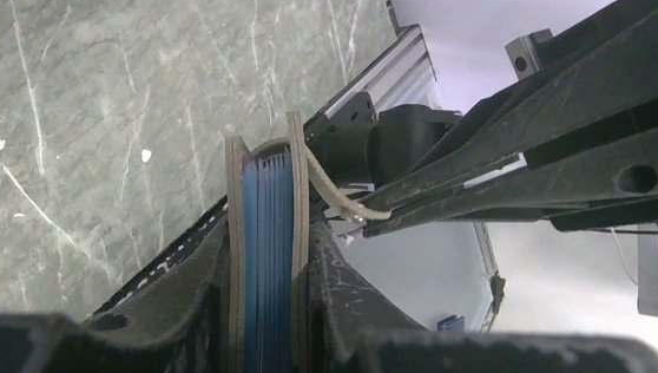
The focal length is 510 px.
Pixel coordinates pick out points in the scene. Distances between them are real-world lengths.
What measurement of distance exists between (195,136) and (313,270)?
0.354 m

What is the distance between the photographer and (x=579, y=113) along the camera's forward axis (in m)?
0.146

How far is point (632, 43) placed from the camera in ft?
0.447

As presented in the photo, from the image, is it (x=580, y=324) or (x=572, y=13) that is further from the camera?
(x=580, y=324)

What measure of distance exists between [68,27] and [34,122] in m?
0.072

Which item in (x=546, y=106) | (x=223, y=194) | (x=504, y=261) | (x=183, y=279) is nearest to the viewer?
(x=183, y=279)

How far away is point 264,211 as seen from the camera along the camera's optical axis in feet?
0.370

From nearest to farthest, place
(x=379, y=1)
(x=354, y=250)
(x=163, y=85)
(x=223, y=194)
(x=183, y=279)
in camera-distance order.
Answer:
(x=183, y=279)
(x=163, y=85)
(x=223, y=194)
(x=354, y=250)
(x=379, y=1)

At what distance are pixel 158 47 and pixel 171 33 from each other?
1.9cm

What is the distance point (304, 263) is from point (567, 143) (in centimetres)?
9.1

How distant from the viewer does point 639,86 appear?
0.451ft

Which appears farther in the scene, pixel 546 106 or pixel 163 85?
pixel 163 85

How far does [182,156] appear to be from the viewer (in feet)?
1.381

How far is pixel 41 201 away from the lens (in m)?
0.331

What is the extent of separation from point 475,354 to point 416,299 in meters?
0.743

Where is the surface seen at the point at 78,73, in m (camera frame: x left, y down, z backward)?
(0.178, -0.080, -0.348)

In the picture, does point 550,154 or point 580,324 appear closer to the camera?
point 550,154

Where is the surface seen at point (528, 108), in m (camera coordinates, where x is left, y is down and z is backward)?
(-0.059, -0.023, -0.152)

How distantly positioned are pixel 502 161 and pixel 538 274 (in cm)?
103.7

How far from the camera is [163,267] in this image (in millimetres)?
407

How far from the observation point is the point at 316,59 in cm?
56.3

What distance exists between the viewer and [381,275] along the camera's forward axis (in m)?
0.668

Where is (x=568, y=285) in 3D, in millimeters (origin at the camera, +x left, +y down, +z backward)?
(-493, 202, -1082)
